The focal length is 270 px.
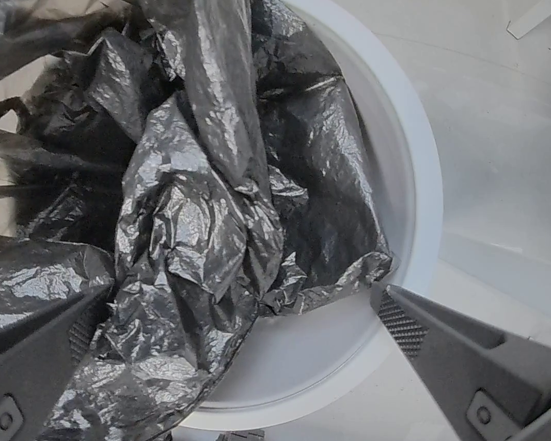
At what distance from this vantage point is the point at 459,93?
30.4 centimetres

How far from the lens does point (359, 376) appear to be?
0.367 feet

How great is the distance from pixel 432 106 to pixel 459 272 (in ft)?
0.732

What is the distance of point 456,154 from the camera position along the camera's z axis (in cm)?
31.8

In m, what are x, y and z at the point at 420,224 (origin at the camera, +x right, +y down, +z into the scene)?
(0.057, 0.004, 0.102)

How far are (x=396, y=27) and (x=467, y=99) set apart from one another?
13.9 cm

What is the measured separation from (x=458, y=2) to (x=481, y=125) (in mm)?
192

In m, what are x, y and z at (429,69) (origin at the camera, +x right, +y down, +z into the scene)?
(0.218, -0.190, 0.303)

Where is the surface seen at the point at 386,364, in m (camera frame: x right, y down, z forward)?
(0.159, 0.209, 0.365)

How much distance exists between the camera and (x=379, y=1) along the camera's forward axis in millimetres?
289

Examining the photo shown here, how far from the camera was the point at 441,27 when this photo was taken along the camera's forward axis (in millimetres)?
289

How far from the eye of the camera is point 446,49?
29.5 cm

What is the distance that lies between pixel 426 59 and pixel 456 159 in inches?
5.53

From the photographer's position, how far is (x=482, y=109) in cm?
30.4

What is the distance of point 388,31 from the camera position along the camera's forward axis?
11.70 inches

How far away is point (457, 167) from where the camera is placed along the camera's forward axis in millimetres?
320
